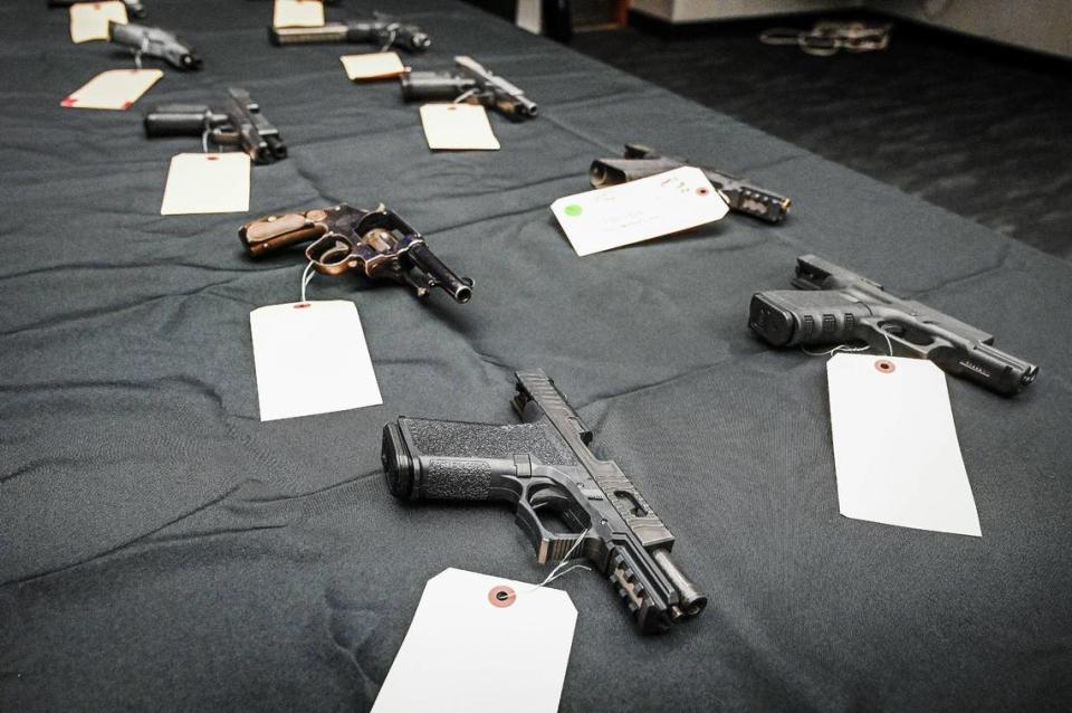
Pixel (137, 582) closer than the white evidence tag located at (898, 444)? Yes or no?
yes
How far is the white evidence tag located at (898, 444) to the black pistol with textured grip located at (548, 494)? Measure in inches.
About 8.2in.
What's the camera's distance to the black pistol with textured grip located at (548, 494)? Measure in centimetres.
I'd estimate 53.9cm.
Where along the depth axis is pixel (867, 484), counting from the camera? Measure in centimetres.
Around 56.9cm.
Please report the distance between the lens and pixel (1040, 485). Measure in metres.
I'd say 0.585m.
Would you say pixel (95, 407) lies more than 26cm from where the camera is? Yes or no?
yes
